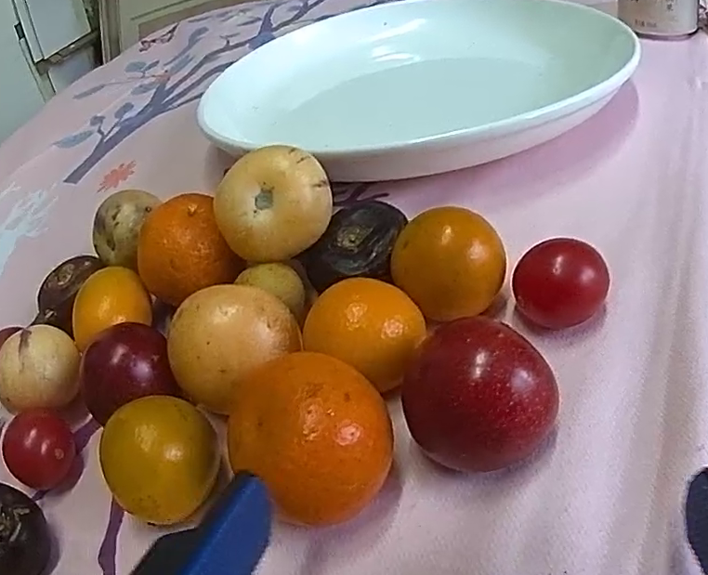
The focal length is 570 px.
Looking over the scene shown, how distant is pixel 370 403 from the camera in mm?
138

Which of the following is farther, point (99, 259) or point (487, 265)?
point (99, 259)

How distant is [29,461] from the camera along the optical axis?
17.3 centimetres

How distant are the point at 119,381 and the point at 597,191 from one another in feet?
0.67

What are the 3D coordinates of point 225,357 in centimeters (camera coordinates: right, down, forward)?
(-3.9, 2.0, 16.7)

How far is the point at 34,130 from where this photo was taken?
51.6 centimetres

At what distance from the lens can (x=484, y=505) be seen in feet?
0.46

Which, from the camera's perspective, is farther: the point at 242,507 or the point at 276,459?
the point at 276,459

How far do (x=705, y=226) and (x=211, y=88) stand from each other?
28.9 cm

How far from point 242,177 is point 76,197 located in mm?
231

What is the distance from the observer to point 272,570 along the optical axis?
144 mm

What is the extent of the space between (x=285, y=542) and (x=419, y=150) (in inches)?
5.97

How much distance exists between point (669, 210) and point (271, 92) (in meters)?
0.27

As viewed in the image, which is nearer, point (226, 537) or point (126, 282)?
point (226, 537)

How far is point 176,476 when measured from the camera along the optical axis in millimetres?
149

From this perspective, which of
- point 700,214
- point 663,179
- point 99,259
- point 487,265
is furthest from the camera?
point 99,259

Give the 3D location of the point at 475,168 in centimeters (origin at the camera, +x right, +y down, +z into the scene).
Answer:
(5.6, -5.7, 26.3)

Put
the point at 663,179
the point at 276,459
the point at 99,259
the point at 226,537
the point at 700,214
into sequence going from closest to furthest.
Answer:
the point at 226,537 < the point at 276,459 < the point at 700,214 < the point at 663,179 < the point at 99,259

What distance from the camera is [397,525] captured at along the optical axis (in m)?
0.14

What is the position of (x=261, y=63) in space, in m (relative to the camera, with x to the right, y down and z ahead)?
(-0.071, -0.157, 0.381)

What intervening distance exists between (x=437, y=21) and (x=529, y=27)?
0.242 feet

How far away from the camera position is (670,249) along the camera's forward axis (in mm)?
192

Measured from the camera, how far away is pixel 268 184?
19.8cm
